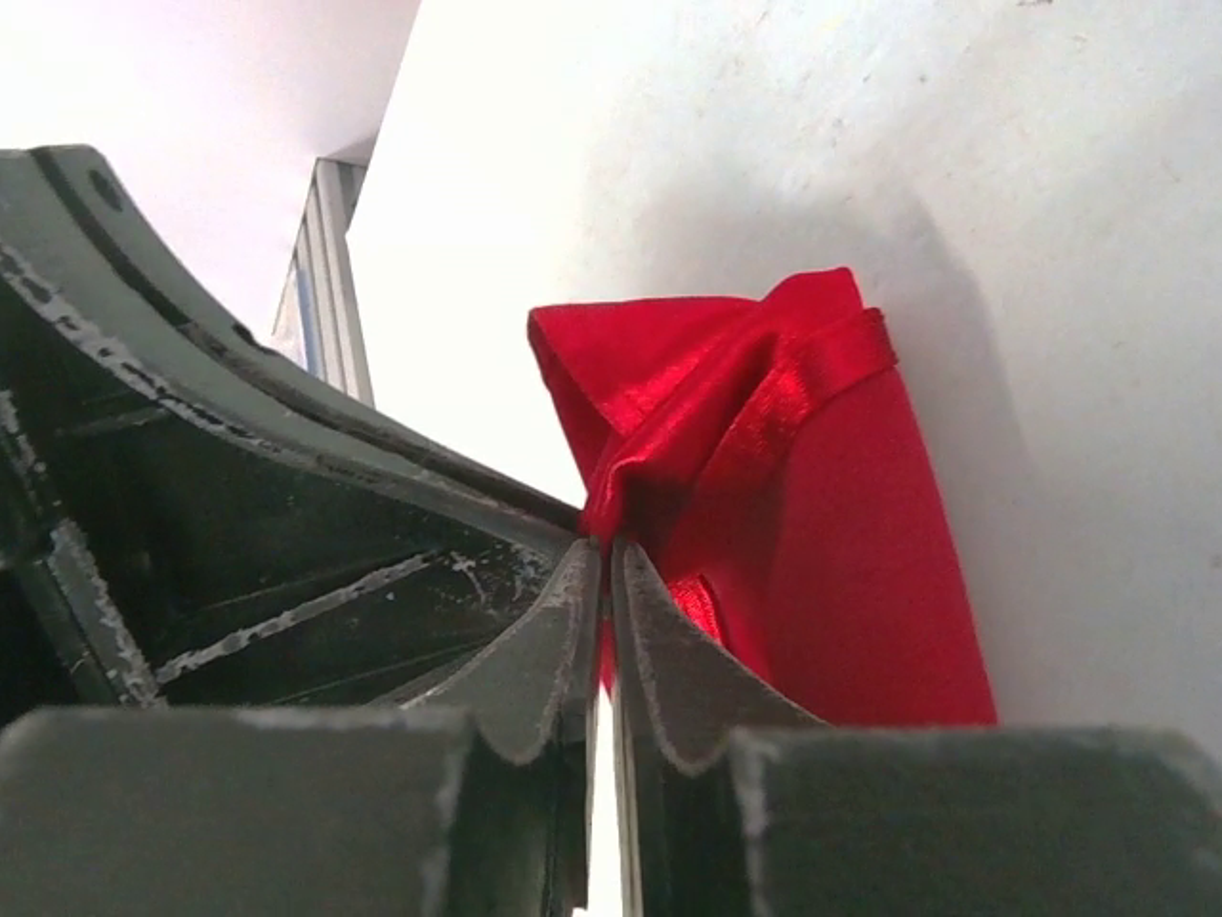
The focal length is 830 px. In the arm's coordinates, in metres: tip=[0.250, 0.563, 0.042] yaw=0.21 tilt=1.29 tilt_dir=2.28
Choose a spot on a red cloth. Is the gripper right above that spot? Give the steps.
Red cloth: pixel (734, 405)
Where the gripper would land: (605, 552)
Offset right in the picture ~ 0.026 m
Offset up in the picture ~ 0.023 m
Picture right, in the arm's axes = (cos(yaw), sin(yaw)) = (cos(0.21), sin(0.21)) = (0.978, 0.208)
Picture up, in the arm's axes = (-sin(yaw), cos(yaw)) = (-0.208, 0.978)
Move = offset right * picture right + offset up * picture up = 0.026 * (0.978, 0.208) + 0.023 * (-0.208, 0.978) = (0.021, 0.028) m
Goal = tip + move = (0.250, 0.563) + (0.021, 0.028) = (0.271, 0.591) m
Distance to move = sqrt(0.021**2 + 0.028**2) = 0.035 m
Lined up (within 0.02 m)? 0.035 >= 0.02, so no
